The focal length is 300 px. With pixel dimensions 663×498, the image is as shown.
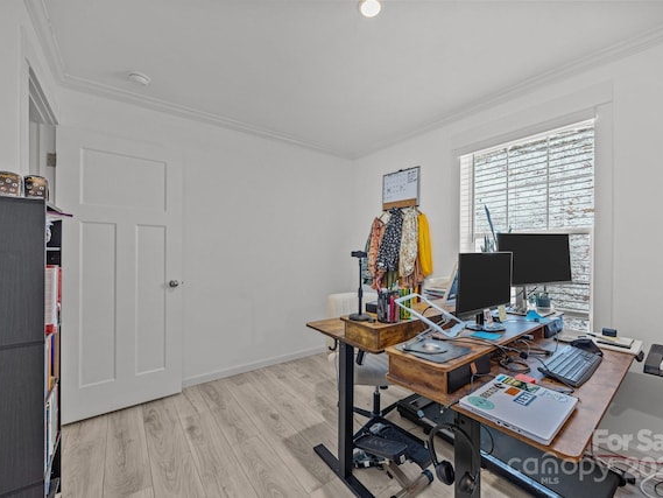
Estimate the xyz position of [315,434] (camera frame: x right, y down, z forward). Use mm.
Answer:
(-109, 1301, 2100)

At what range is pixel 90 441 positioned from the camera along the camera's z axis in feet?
6.81

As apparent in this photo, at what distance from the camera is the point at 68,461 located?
1886 millimetres

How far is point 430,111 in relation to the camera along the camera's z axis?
2738mm

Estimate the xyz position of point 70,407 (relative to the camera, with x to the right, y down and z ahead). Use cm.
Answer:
(-192, 117, 226)

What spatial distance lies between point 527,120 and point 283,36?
192 cm

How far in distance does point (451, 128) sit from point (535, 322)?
76.3 inches

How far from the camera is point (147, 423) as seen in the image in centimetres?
227

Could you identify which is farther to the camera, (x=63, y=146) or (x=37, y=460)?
(x=63, y=146)

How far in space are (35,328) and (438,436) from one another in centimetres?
226

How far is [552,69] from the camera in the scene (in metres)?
2.07

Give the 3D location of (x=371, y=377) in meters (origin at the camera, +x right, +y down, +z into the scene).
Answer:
(0.27, 0.85, 1.97)

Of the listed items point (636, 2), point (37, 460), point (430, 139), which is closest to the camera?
point (37, 460)

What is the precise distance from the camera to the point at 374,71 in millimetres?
2148

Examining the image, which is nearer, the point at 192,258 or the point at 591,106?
the point at 591,106

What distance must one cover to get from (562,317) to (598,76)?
1.67 metres

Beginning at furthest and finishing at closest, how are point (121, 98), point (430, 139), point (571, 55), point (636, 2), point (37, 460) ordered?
point (430, 139)
point (121, 98)
point (571, 55)
point (636, 2)
point (37, 460)

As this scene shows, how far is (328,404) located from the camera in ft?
8.21

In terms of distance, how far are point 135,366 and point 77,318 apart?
58cm

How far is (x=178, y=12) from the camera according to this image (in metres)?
1.64

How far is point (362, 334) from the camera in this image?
1.51m

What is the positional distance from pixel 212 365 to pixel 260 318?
0.63 meters

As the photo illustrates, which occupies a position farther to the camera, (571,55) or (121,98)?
(121,98)
